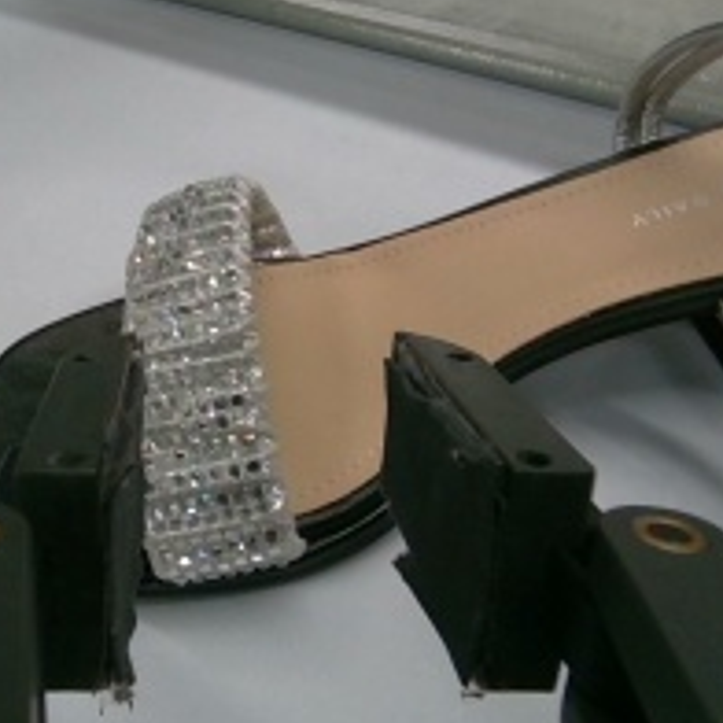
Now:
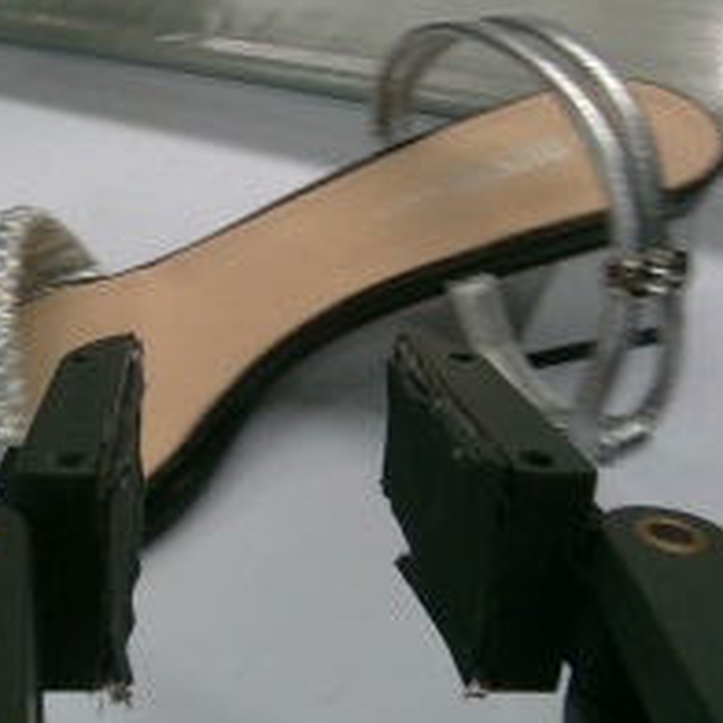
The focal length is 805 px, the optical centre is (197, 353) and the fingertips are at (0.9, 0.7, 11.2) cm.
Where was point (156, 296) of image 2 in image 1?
[363, 285]
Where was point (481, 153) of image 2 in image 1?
out of view
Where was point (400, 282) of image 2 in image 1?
[664, 296]
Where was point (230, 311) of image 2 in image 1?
[455, 309]
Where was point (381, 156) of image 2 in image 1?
[631, 157]
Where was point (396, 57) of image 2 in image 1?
[673, 52]
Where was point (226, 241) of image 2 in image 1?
[446, 232]
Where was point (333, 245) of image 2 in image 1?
[581, 248]
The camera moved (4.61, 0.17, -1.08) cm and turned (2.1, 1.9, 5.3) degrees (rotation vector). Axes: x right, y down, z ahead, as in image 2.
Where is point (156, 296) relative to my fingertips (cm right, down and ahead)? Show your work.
In image 1: (363, 285)
Lens distortion: small
Corrected for the turn = (363, 285) rotated by (-2.1, -1.9, -5.3) degrees = (329, 301)
Parallax in x = 329 - 156 = 173 px
Pixels from centre = 329 - 197 = 132 px
Depth = (focal length * move right - pixels from centre * move ahead) / parallax = (805 * 4.61 - 132 * (-1.08)) / 173 = (3711.05 - (-142.56)) / 173 = 3853.61 / 173 = 22.3 cm
Right of the camera = (x - centre x) * depth / focal length = (156 - 197) * 22.3 / 805 = -1.1 cm
Down from the camera = (y - centre y) * depth / focal length = (296 - 353) * 22.3 / 805 = -1.6 cm
Offset = (right, down, depth) - fingertips = (-1.1, -1.6, 22.3) - (0.9, 0.7, 11.2) = (-2.0, -2.3, 11.1) cm
If I closed now, would that point be between the fingertips? no
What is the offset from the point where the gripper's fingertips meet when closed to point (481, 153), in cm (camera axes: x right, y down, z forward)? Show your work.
In image 1: out of view, so can't triangulate
Depth by eye ≈ 19.5 cm
Right of the camera = (x - centre x) * depth / focal length = (481 - 197) * 19.5 / 805 = 6.9 cm
Down from the camera = (y - centre y) * depth / focal length = (153 - 353) * 19.5 / 805 = -4.8 cm
Offset = (right, down, depth) - fingertips = (6.9, -4.8, 19.5) - (0.9, 0.7, 11.2) = (6.0, -5.5, 8.3) cm
If I closed now, would that point be between the fingertips? no
